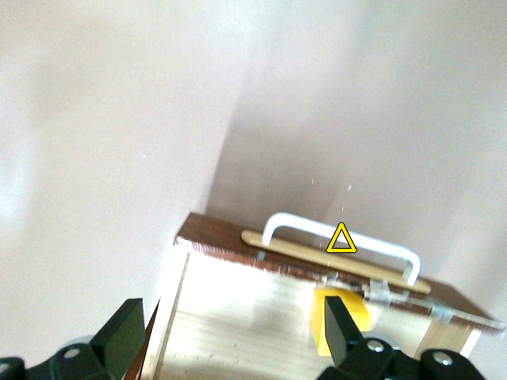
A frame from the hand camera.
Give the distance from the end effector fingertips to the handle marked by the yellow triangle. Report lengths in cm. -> 17.0 centimetres
